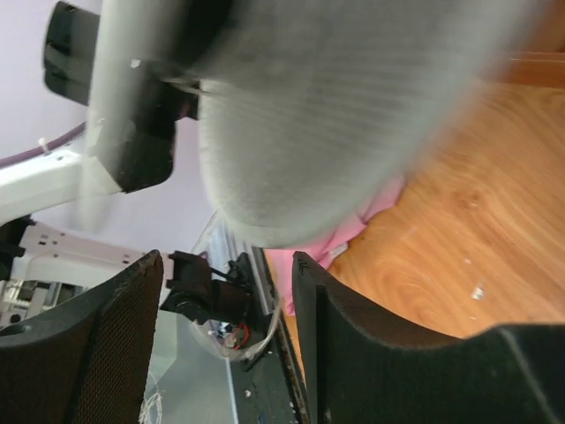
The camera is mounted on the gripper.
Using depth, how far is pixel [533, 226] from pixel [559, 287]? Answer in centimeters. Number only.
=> 4.9
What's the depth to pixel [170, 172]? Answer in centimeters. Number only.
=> 36.2
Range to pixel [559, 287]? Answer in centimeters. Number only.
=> 28.3
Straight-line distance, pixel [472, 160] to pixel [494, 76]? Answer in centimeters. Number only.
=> 8.0
